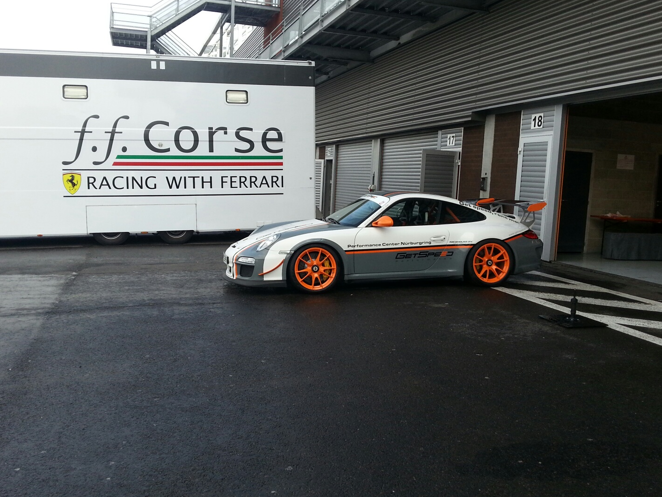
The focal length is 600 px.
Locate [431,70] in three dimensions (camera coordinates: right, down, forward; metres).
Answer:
(2.56, -4.54, 15.16)

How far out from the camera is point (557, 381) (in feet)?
15.4

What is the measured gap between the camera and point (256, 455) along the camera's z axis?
3401 mm

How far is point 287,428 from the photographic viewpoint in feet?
12.3

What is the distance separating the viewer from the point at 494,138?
42.2ft

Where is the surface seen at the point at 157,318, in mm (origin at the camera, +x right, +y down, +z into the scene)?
(-1860, 754, 6423)

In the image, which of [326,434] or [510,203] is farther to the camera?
[510,203]

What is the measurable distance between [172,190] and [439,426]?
979 centimetres

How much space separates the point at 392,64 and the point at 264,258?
1161 cm

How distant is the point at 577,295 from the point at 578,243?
520 cm

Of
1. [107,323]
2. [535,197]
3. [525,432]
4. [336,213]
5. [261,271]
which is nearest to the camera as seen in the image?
[525,432]

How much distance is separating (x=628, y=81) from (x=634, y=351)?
530 centimetres

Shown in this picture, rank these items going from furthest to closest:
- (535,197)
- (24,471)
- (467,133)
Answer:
(467,133) > (535,197) > (24,471)

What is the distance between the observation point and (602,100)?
9.99m

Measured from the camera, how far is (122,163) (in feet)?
39.6

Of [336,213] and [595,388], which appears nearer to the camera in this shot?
[595,388]

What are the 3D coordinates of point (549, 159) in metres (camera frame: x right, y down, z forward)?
(4.08, -1.67, 11.07)

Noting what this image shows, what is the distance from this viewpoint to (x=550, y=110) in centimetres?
1109

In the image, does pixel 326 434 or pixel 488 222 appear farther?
pixel 488 222

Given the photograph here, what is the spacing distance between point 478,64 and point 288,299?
821 cm

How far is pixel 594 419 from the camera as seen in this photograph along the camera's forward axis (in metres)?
3.97

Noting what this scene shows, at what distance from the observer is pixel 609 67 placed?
952 centimetres

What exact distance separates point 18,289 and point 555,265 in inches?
352
